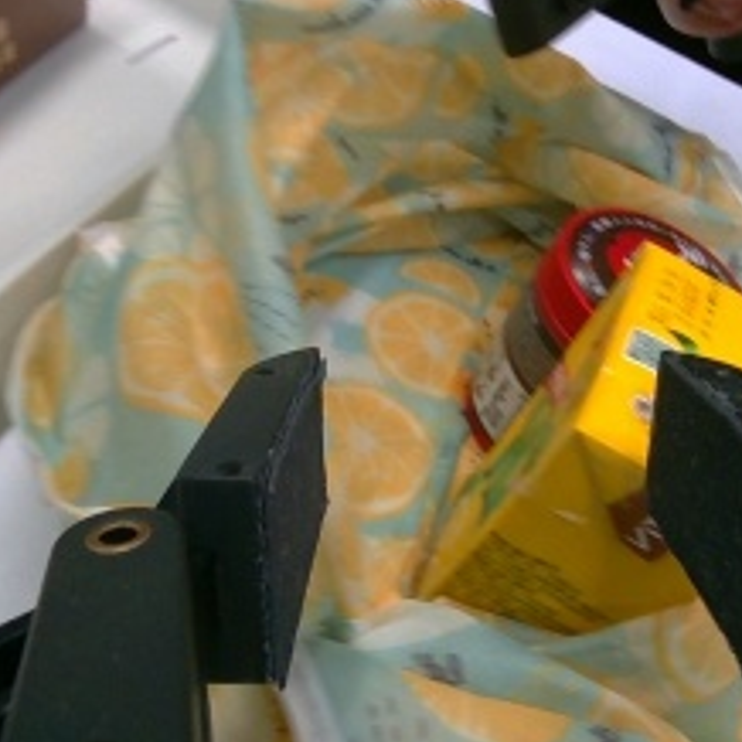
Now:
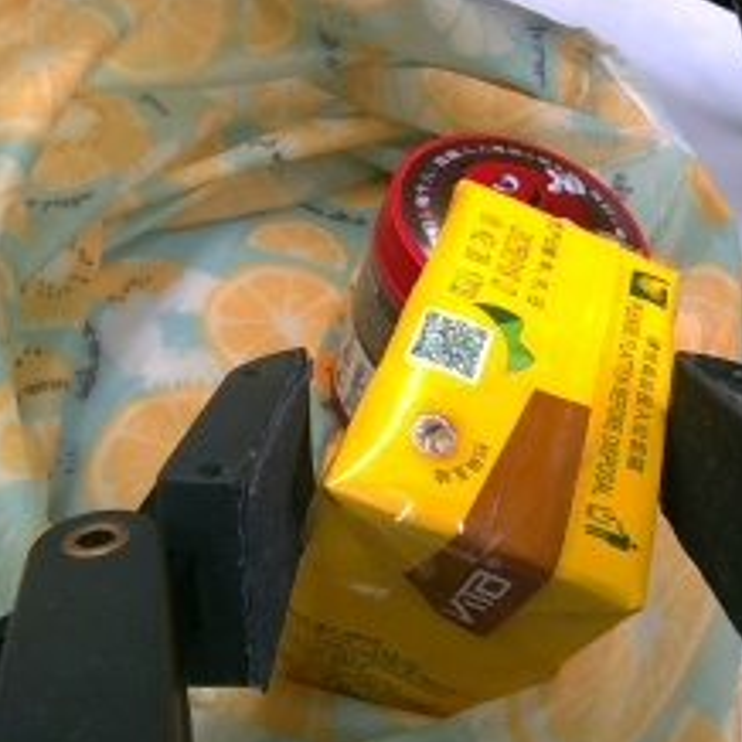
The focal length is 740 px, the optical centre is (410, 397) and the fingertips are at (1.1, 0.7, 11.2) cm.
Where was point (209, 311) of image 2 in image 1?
[370, 325]
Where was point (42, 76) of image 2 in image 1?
[304, 117]
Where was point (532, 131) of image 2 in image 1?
[662, 211]
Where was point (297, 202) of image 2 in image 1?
[442, 246]
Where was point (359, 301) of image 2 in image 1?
[510, 329]
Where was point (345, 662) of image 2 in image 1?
[521, 586]
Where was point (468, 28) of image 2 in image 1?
[622, 125]
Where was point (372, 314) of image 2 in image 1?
[527, 340]
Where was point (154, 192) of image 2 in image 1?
[345, 222]
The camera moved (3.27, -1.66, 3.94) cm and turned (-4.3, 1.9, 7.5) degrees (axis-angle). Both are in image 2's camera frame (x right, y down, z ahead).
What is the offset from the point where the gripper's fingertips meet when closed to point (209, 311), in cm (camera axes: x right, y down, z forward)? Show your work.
In image 1: (370, 325)
Lens distortion: small
With the camera's turn undone = (370, 325) rotated by (4.3, -1.9, -7.5) degrees = (332, 276)
Disparity in x = 332 - 209 = 123 px
Pixels from centre = 332 - 410 = -78 px
Depth = (focal length × move right - pixels from centre × move ahead) / disparity = (740 × 3.27 - (-78) × 3.94) / 123 = (2419.8 - (-307.32)) / 123 = 2727.12 / 123 = 22.2 cm
Right of the camera = (x - centre x) × depth / focal length = (209 - 410) × 22.2 / 740 = -6.0 cm
Down from the camera = (y - centre y) × depth / focal length = (311 - 397) × 22.2 / 740 = -2.6 cm
From the fingertips = (right, down, depth) - fingertips = (-6.0, -2.6, 22.2) - (1.1, 0.7, 11.2) = (-7.1, -3.3, 11.0) cm
Would closing now pinch that exact spot? no
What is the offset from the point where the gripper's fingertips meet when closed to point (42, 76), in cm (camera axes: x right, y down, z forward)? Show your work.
In image 1: (304, 117)
Lens distortion: small
With the camera's turn undone = (304, 117) rotated by (4.3, -1.9, -7.5) degrees = (234, 68)
Disparity in x = 234 - 42 = 192 px
Pixels from centre = 234 - 410 = -176 px
Depth = (focal length × move right - pixels from centre × move ahead) / disparity = (740 × 3.27 - (-176) × 3.94) / 192 = (2419.8 - (-693.44)) / 192 = 3113.24 / 192 = 16.2 cm
Right of the camera ≈ -8.2 cm
Down from the camera ≈ -7.1 cm
From the fingertips = (right, down, depth) - fingertips = (-8.2, -7.1, 16.2) - (1.1, 0.7, 11.2) = (-9.3, -7.8, 5.0) cm
Would closing now pinch that exact spot? no
